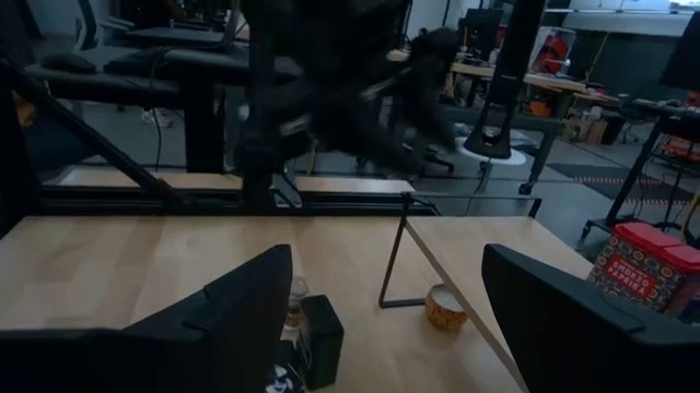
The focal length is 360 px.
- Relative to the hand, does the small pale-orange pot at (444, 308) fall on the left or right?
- Right.
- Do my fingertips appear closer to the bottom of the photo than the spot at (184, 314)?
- No.
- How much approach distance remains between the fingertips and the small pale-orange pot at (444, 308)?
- 30 centimeters.
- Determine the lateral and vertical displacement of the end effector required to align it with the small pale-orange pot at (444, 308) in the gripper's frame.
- Right: 11 centimeters and down: 25 centimeters.
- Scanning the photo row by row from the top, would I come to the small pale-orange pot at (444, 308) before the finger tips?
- No.
